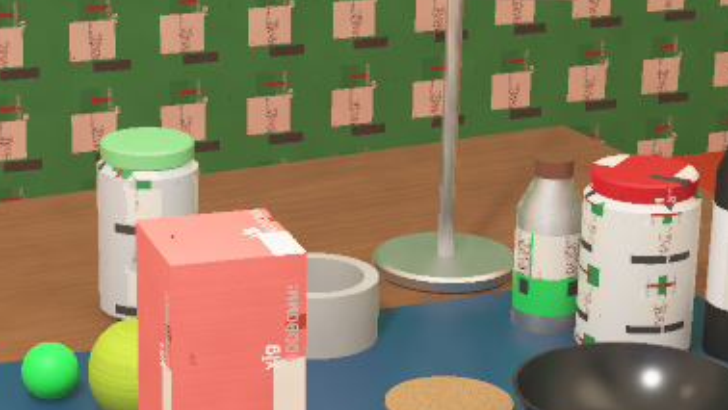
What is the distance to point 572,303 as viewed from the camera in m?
1.591

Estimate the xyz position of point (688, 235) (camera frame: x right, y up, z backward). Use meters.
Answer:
(0.234, -0.022, -1.514)

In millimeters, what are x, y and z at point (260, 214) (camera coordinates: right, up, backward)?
(-58, -5, -1177)

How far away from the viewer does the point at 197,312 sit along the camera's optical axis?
111.0 cm

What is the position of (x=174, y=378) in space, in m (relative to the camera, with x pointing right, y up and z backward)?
(-0.102, -0.093, -1.117)

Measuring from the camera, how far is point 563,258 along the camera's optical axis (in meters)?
1.573

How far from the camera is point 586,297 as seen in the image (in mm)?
1541

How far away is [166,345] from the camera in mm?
1121

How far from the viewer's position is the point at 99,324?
1.592 metres

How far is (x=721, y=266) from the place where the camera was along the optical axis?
1.532 metres

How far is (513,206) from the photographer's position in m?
1.886

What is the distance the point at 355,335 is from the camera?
1541 mm

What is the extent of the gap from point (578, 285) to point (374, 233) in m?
0.295
